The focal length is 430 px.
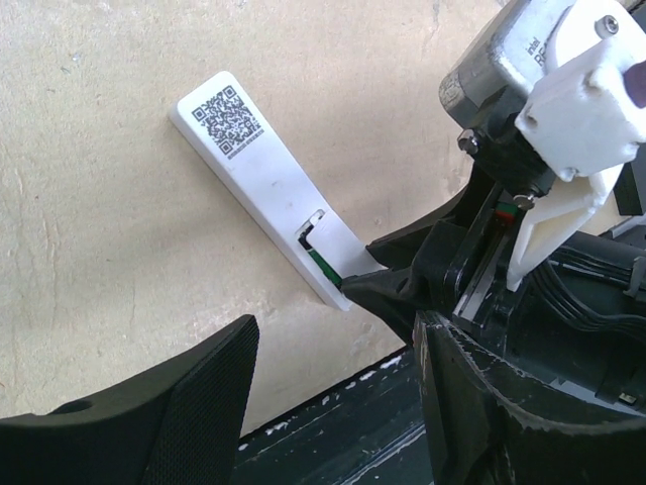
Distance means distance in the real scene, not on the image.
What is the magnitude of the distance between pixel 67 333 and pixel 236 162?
0.113m

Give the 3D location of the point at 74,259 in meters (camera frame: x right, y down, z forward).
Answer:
(-0.115, 0.008, 0.212)

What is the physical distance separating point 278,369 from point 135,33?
0.642 ft

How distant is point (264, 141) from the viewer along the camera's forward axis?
0.762 feet

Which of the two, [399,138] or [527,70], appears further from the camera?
[399,138]

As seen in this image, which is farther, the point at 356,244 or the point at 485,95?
the point at 356,244

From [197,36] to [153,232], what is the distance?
0.104m

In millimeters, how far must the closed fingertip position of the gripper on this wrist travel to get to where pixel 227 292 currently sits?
118

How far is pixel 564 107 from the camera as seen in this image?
0.086 meters

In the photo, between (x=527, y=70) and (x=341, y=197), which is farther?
(x=341, y=197)

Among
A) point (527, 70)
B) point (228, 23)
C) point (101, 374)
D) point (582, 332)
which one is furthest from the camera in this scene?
point (228, 23)

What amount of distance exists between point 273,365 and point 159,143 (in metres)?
0.140

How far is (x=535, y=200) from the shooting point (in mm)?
121

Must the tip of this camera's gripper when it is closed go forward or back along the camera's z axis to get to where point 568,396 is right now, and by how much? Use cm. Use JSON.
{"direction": "back", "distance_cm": 7.1}

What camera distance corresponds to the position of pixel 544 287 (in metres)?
0.143

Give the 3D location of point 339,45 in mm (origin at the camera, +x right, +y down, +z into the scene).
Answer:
(11, -125, 276)

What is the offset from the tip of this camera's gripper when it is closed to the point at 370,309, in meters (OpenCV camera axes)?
(0.021, 0.012, 0.093)

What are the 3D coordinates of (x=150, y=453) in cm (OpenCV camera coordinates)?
(-2.9, 3.6, 7.6)

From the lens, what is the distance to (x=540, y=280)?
0.469ft

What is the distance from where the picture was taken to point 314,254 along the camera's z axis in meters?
0.252

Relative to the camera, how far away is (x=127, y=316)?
225 millimetres

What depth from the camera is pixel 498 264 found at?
0.438 ft

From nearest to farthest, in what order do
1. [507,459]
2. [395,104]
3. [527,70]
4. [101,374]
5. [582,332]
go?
[507,459], [527,70], [582,332], [101,374], [395,104]

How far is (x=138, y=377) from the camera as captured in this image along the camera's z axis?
96 millimetres

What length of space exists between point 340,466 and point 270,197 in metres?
0.188

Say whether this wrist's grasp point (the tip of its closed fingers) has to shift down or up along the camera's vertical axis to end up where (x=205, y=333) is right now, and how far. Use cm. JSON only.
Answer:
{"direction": "down", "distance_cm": 2.5}

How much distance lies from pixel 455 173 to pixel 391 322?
0.516 ft
